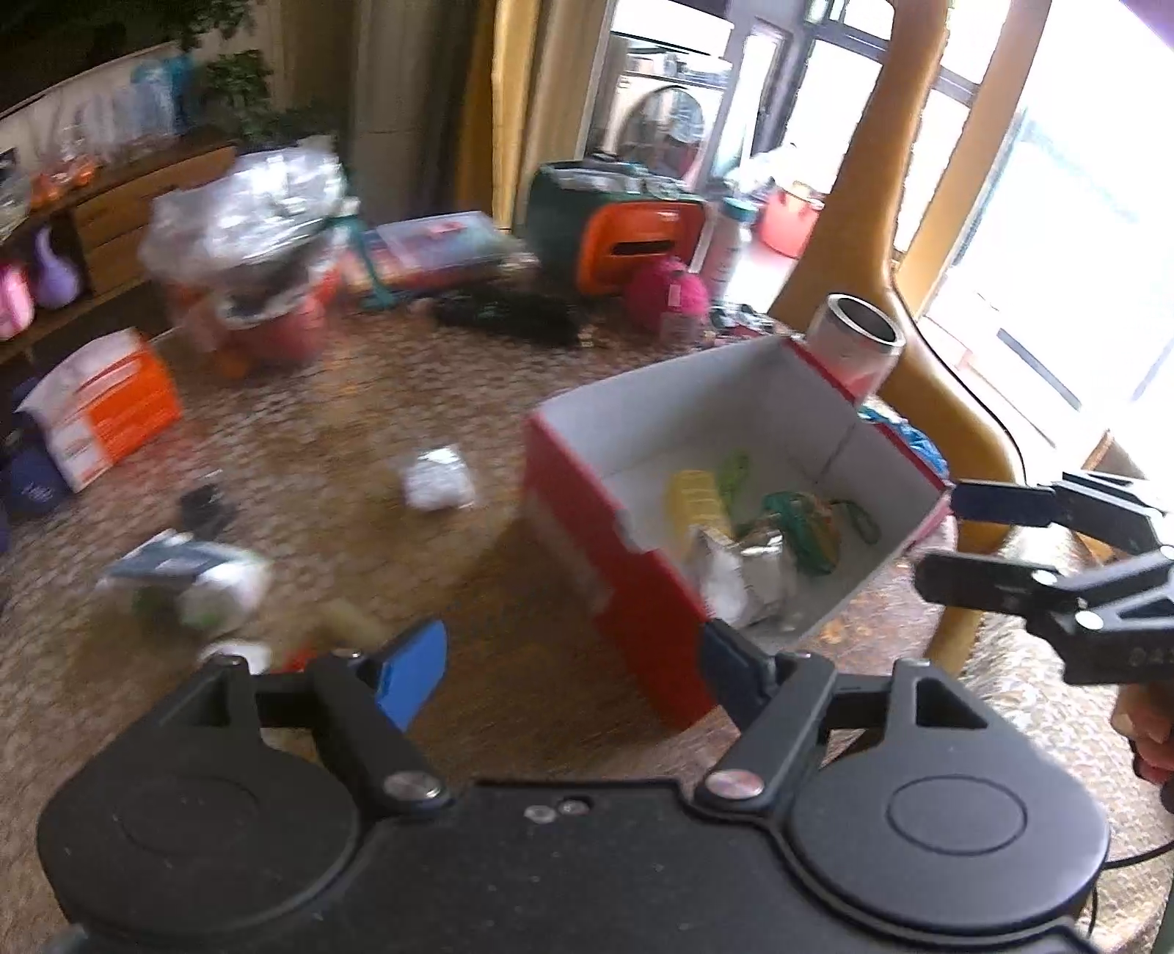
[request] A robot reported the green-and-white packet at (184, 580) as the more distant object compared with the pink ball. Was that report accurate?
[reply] No
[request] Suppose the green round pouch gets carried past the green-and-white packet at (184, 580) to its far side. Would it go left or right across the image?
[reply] Left
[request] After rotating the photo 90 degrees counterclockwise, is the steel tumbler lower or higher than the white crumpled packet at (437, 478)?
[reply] Higher
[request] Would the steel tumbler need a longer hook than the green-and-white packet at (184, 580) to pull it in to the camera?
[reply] Yes
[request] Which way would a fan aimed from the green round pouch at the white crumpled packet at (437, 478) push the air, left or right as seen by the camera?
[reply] Left
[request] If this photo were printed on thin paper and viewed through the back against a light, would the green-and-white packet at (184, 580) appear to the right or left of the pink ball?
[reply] Right
